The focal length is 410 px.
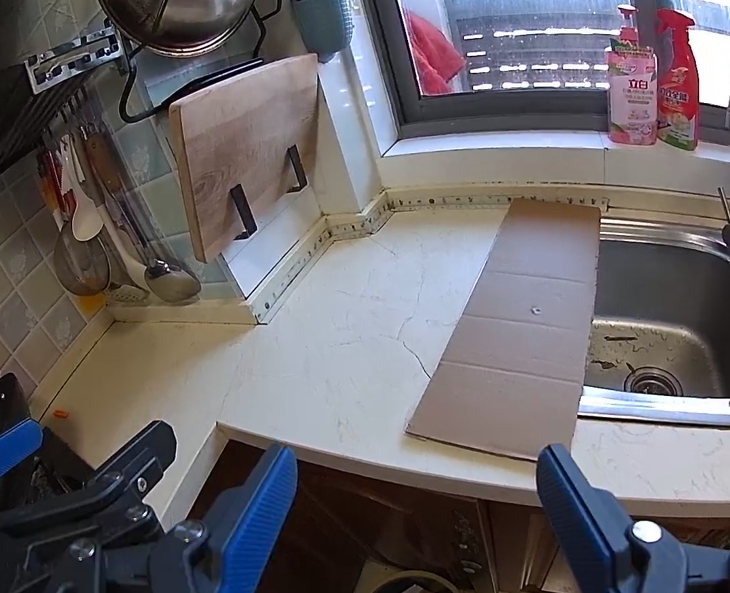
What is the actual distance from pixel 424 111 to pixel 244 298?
0.550m

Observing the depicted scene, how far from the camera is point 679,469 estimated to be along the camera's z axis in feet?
0.835

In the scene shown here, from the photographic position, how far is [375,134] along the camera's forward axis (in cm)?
75.2

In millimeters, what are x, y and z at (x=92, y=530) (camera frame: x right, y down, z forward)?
(-78, 60, 79)

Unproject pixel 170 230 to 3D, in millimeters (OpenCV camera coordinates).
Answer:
(-305, -108, 575)

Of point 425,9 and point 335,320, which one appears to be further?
point 425,9

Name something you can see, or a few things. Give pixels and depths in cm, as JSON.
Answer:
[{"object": "red spray bottle", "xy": [677, 87], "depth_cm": 46.5}, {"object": "pink bottle", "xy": [631, 87], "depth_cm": 50.5}, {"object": "wooden cutting board", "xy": [247, 147], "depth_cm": 50.8}, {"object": "steel sink", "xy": [677, 310], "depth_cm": 56.9}]

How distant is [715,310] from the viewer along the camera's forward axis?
0.498 metres

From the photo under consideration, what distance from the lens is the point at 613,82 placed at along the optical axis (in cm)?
52.6

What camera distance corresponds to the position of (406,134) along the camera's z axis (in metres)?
0.834

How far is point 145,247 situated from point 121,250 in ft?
0.151

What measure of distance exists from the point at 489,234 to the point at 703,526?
52.8 centimetres

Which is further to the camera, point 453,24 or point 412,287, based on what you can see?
point 453,24

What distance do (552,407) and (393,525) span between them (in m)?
0.330

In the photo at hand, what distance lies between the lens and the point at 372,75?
72.3cm

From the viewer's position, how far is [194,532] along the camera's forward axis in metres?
0.074

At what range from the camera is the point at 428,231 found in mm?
699

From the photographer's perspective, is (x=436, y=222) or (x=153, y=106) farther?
(x=436, y=222)
